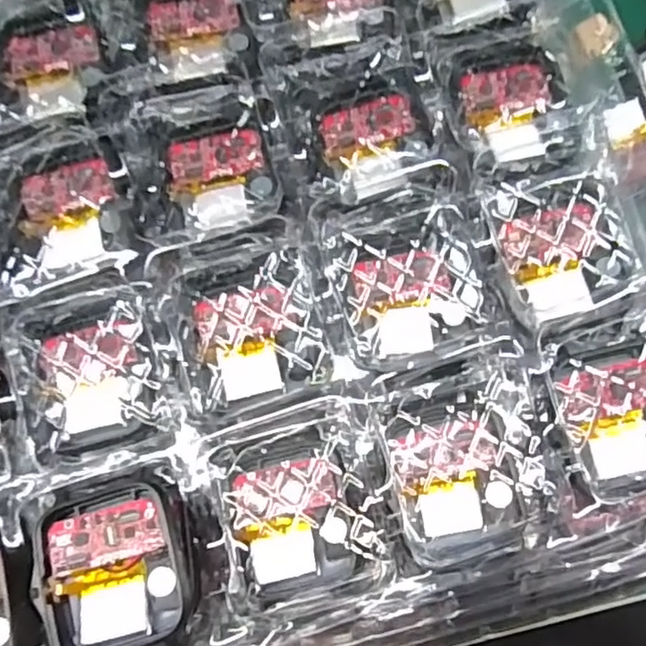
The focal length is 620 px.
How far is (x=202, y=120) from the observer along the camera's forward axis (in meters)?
0.221

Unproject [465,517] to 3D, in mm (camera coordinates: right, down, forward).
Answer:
(42, 58, 174)

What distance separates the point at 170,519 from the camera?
0.171 meters

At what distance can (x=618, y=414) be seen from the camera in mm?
171

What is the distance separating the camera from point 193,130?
0.221 meters

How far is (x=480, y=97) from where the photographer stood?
21.0cm

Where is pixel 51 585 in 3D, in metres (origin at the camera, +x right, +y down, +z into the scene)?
(-0.072, 0.071, 0.170)

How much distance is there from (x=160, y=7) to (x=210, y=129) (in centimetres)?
5.2

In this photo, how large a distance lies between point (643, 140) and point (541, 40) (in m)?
0.075

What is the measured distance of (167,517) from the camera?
0.171 metres

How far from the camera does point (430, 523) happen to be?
175mm

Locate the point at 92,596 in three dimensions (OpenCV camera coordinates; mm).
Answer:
(-61, 75, 170)

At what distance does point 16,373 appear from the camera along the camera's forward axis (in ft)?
0.654

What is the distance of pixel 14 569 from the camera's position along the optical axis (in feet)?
0.570
